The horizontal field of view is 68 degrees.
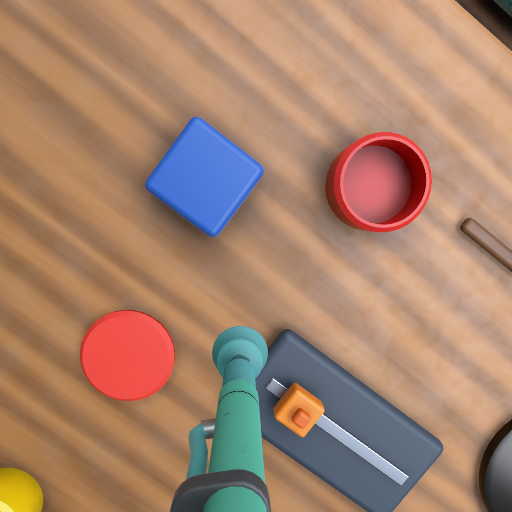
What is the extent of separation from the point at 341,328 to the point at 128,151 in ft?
1.01

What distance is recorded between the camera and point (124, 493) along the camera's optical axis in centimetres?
45.1

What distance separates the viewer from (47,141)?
404 mm

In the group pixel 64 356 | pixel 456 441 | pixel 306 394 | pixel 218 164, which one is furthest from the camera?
pixel 456 441

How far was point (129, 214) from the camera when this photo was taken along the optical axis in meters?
0.41

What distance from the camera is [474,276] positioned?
437mm

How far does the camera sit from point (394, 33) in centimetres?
40.4

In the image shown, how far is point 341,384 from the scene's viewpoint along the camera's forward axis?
422 mm

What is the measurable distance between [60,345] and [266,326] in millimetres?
235

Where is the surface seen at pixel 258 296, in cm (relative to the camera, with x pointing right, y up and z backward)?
(0.3, -4.6, -43.0)

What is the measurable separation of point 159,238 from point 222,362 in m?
0.24

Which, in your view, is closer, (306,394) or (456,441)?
(306,394)

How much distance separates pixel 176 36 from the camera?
39.7 centimetres

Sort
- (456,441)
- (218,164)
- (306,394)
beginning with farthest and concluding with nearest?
(456,441) → (306,394) → (218,164)

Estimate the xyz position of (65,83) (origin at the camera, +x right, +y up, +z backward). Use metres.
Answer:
(-0.201, 0.182, -0.398)

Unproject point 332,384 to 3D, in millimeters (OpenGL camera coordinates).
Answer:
(85, -143, -422)

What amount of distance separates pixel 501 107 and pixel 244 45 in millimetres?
289

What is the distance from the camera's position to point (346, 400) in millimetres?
425

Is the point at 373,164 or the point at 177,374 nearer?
the point at 373,164

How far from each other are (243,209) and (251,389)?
10.95 inches

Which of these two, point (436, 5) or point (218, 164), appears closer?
point (218, 164)

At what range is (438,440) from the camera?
44.2 cm

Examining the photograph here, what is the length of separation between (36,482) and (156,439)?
0.491 ft
